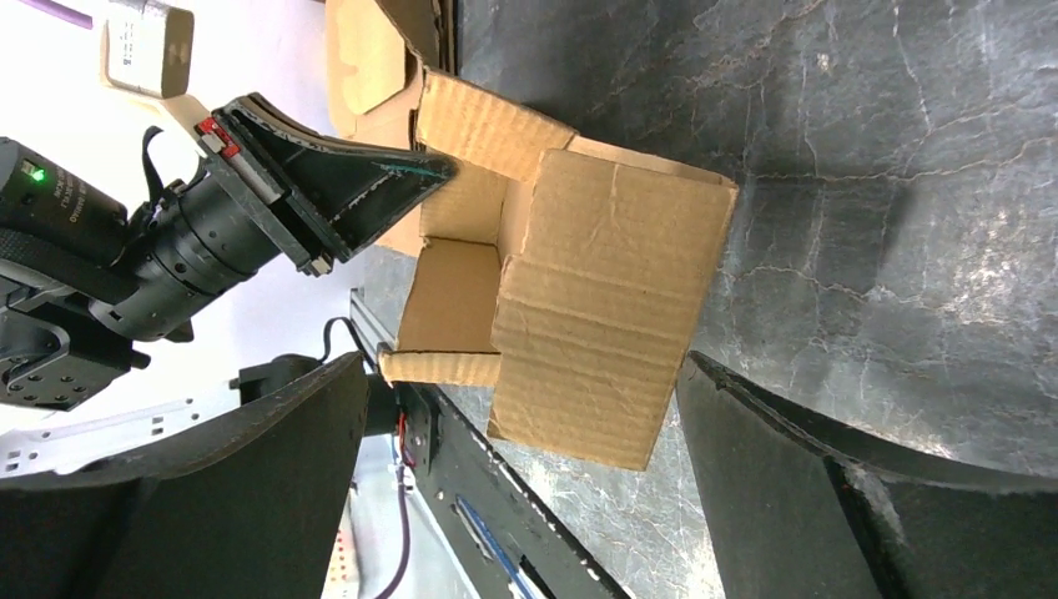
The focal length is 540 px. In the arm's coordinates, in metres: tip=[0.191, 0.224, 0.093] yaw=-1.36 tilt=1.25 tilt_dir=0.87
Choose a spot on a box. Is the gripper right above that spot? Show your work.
Box: at (567, 240)
Going straight down, the gripper lands at: (520, 361)
Gap right in the image ≈ 0.014 m
Gap up in the image ≈ 0.034 m
Image right, in the arm's axes = (cos(yaw), sin(yaw)) = (cos(-1.36), sin(-1.36)) = (0.209, -0.978)
Image up, in the arm's axes = (-sin(yaw), cos(yaw)) = (0.978, 0.209)
Move = gap right × image right + gap up × image up = 0.014 × (0.209, -0.978) + 0.034 × (0.978, 0.209) = (0.036, -0.007) m
Target = tip + move = (0.191, 0.224) + (0.036, -0.007) = (0.227, 0.217) m
Length of the move = √(0.036² + (-0.007)²) = 0.037 m
Lined up (within 0.02 m)? 0.037 ≥ 0.02, so no
